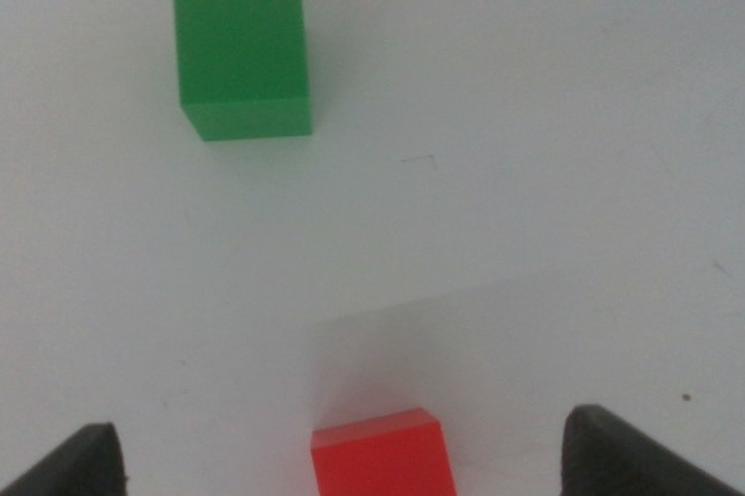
Suppose someone mistakenly exchanged the positions of the green cube seen at column 238, row 67 and the red cube seen at column 389, row 487. Would the green cube seen at column 238, row 67 end up on the left or right of the red cube seen at column 389, row 487 from this camera's view?
right
With x set to the green cube seen at column 238, row 67's center column, would img[:, x:] contain the red cube seen at column 389, row 487's center?
yes
